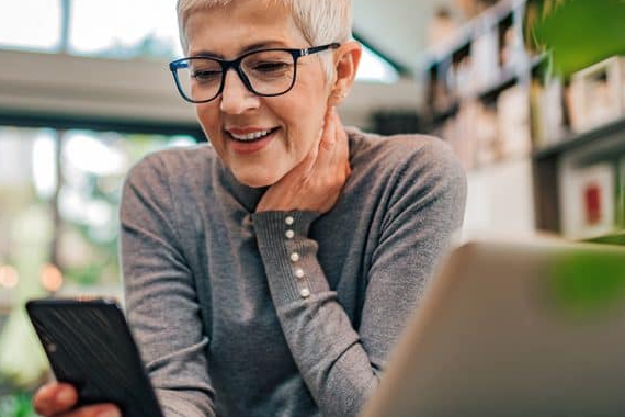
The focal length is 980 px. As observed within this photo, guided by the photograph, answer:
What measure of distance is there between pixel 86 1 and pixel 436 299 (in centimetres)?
531

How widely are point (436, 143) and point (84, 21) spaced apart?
4.49 meters

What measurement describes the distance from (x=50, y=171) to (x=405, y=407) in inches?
196

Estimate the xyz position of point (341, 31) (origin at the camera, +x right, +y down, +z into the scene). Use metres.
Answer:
(0.04, -0.24, 1.31)

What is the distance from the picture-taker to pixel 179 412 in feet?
3.50

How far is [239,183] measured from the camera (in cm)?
135

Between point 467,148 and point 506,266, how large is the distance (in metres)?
4.83

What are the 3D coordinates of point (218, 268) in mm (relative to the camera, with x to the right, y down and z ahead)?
(-126, 80, 1306)

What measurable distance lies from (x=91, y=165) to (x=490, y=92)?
2.19 meters

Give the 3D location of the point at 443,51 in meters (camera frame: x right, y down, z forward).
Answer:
(0.72, -0.87, 5.46)

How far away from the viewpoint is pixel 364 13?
586 cm

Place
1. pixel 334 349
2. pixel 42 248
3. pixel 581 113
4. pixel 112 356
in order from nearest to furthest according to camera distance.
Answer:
pixel 112 356, pixel 334 349, pixel 581 113, pixel 42 248

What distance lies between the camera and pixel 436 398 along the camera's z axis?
0.56 meters

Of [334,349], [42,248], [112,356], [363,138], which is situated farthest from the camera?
[42,248]

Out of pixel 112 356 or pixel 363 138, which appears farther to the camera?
pixel 363 138

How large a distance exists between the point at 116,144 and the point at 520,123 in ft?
7.22

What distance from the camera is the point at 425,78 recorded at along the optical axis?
568cm

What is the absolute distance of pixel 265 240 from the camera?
1.25m

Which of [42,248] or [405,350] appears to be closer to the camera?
[405,350]

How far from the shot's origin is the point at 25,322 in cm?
522

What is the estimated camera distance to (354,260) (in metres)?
1.28

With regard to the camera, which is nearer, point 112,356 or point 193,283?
point 112,356

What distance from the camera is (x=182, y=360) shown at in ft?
3.91
